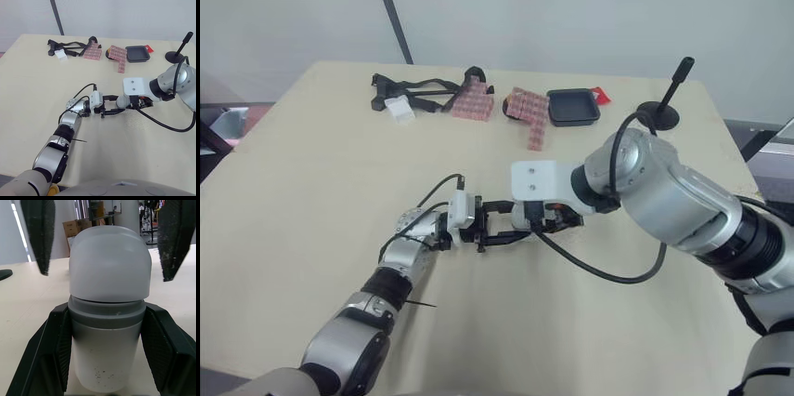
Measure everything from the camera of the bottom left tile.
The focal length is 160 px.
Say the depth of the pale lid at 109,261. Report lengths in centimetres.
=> 7 centimeters.
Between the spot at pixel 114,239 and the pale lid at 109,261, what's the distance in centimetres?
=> 1 centimeter.
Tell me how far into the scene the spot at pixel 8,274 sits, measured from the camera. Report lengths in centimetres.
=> 46 centimeters.
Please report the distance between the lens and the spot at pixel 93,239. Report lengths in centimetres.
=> 7 centimeters.
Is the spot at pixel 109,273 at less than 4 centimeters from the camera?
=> No.
